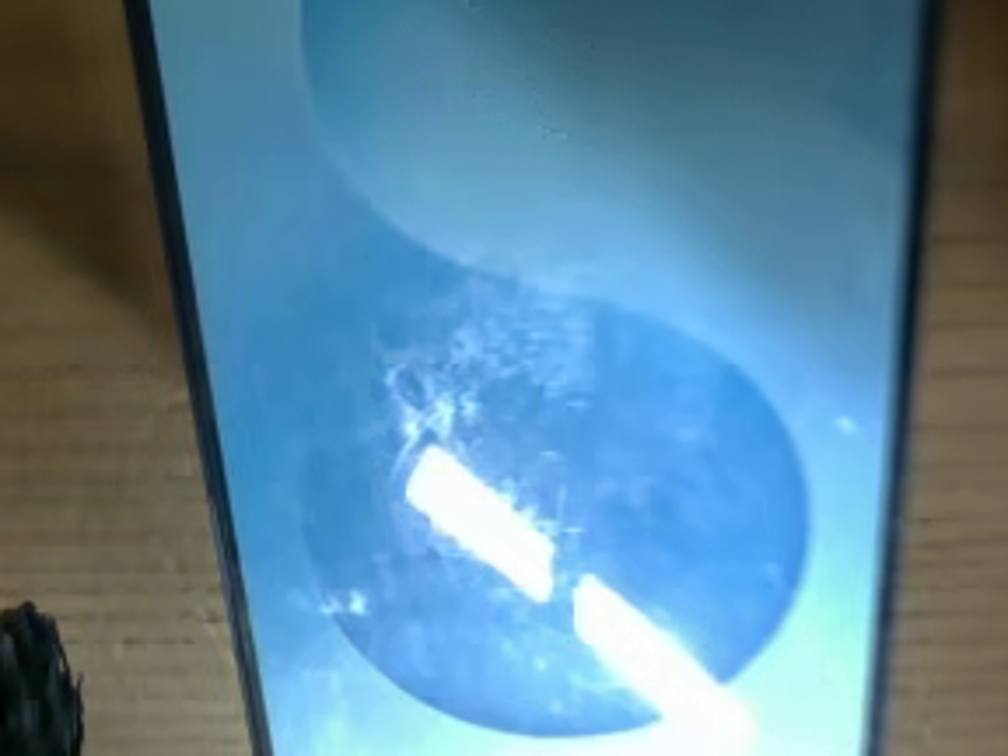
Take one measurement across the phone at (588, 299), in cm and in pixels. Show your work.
True size ≈ 7.3 cm
Edge pixels: (176, 299), (915, 299)
Size in pixels = 915 - 176 = 739 px
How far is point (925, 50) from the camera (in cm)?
10.6
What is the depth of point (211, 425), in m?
0.117
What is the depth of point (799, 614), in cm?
12.8
